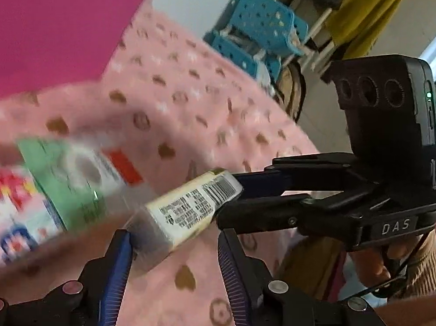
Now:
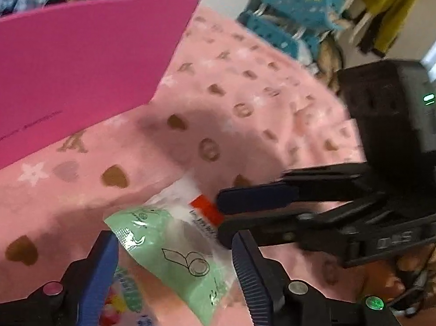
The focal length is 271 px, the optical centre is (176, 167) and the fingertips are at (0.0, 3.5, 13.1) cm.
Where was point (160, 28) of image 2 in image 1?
[110, 14]
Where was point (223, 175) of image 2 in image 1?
[150, 140]
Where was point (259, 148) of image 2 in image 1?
[187, 127]
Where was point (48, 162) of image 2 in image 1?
[7, 107]
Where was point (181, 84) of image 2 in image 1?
[128, 71]
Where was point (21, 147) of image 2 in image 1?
out of view
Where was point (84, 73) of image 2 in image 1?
[46, 38]
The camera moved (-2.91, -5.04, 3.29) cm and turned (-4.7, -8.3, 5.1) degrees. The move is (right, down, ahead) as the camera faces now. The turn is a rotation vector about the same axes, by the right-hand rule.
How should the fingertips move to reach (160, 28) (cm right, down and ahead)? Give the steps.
Match in image 1: (110, 14)
Lens distortion: too large to triangulate
Depth ≈ 16.1 cm
Right of the camera ≈ -1.0 cm
Down from the camera ≈ -9.1 cm
Offset = (right, down, depth) - fingertips = (-1.0, -9.1, 16.1) - (0.0, 3.5, 13.1) = (-1.0, -12.6, 3.0) cm
Between the fingers? no
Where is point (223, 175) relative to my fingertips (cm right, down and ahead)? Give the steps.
Match in image 1: (150, 140)
Lens distortion: small
With the camera's turn undone = (150, 140) rotated by (4.7, 8.3, -5.1) degrees = (186, 118)
Disparity in y = 118 - 175 = -57 px
Pixels from centre = 118 - 167 = -49 px
Depth = (focal length · move down - pixels from centre · move ahead) / disparity = (271 · (-5.04) - (-49) · 3.29) / (-57) = (-1365.84 - (-161.21)) / (-57) = -1204.63 / (-57) = 21.1 cm
Right of the camera = (x - centre x) · depth / focal length = (223 - 176) · 21.1 / 271 = 3.7 cm
Down from the camera = (y - centre y) · depth / focal length = (175 - 167) · 21.1 / 271 = 0.6 cm
Offset = (right, down, depth) - fingertips = (3.7, 0.6, 21.1) - (0.0, 3.5, 13.1) = (3.7, -2.9, 8.0) cm
Between the fingers? no
